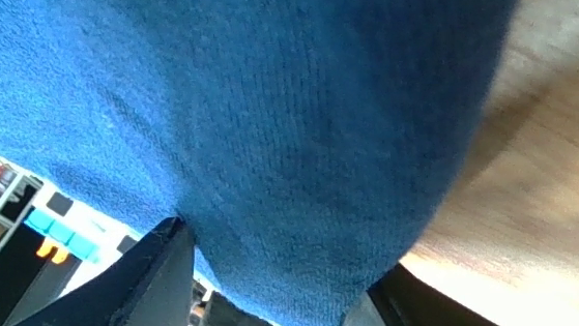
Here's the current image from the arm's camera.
By my estimate, the navy t-shirt at (x=234, y=16) is 2.8 inches from the camera.
By my estimate, the spot at pixel (x=7, y=76) is 4.9 inches from the camera.
By my estimate, the spot at pixel (x=469, y=253) is 4.6 inches from the camera.
